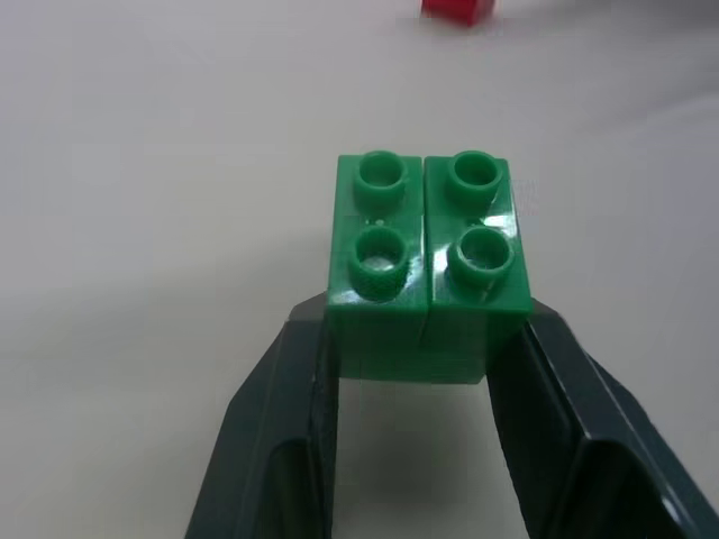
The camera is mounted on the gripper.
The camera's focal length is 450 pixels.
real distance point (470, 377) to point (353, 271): 4 cm
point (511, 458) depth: 8 cm
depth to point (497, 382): 8 cm
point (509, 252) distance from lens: 7 cm
